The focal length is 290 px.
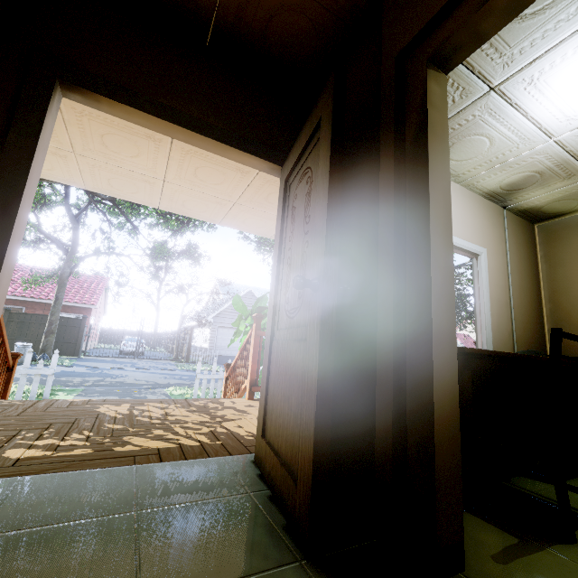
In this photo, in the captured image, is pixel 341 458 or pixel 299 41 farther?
pixel 299 41

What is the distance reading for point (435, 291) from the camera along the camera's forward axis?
116 cm

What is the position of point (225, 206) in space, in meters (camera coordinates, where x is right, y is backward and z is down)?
(-0.99, -4.50, -1.29)

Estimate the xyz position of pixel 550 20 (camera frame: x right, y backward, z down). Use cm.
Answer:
(160, -177, -164)

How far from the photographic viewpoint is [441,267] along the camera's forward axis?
120 centimetres

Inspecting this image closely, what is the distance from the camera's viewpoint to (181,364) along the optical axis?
19297 millimetres

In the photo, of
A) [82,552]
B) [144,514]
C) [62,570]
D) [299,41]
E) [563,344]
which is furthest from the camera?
[563,344]

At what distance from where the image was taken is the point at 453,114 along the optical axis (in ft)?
8.18

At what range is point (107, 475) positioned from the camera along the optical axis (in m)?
1.50

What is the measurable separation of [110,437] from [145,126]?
86.0 inches

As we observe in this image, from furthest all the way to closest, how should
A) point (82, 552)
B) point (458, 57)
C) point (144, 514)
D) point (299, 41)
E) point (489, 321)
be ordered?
point (489, 321)
point (299, 41)
point (458, 57)
point (144, 514)
point (82, 552)

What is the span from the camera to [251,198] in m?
4.18

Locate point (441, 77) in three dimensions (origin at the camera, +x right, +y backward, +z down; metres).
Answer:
(0.75, -1.42, -1.04)

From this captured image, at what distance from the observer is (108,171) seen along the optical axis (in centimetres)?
378

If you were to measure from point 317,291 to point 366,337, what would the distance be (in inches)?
16.0

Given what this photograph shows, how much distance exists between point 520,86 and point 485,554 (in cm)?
296

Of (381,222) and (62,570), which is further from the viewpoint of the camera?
(381,222)

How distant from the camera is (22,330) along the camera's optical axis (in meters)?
17.2

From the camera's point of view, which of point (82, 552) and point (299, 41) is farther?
point (299, 41)

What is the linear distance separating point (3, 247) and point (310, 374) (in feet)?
5.31

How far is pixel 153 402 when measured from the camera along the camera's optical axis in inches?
130

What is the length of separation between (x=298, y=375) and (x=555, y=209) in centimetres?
454

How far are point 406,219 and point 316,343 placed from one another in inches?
27.7
